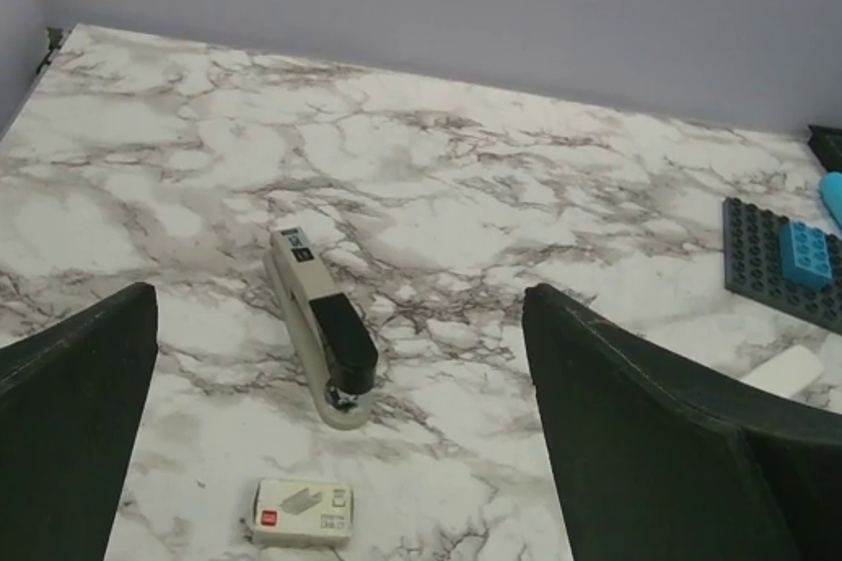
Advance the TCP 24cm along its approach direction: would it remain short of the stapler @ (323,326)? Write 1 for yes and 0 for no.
0
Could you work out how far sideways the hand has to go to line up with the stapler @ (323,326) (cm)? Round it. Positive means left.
2
